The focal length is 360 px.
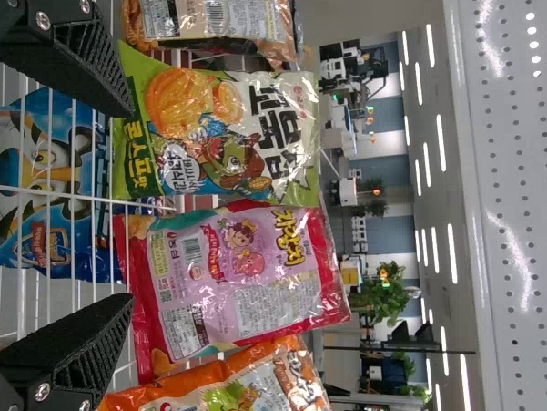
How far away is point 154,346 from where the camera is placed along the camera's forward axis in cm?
36.6

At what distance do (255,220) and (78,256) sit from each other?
206 millimetres

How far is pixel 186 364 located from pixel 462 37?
0.47 m

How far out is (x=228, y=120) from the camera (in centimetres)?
38.2

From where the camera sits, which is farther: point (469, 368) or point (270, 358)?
point (469, 368)

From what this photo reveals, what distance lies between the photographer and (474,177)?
38.3 centimetres

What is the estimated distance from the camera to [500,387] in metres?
0.36

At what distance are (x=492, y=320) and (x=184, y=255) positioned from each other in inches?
12.83

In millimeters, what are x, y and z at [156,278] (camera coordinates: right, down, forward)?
(-119, 74, 365)

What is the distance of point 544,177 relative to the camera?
0.37 m

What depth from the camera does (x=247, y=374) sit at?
386mm

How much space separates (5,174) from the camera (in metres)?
0.42

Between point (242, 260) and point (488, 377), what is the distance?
28.0 cm

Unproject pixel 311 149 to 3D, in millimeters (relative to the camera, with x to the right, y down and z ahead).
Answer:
(45, -66, 427)

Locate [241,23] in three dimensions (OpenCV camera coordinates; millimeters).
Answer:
(-36, -208, 406)

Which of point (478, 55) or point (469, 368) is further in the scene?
point (469, 368)

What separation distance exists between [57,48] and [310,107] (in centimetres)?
33.7

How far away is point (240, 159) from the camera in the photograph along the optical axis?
1.262ft

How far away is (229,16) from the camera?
400 mm

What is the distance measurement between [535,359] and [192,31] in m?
0.49

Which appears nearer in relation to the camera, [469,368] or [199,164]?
[199,164]
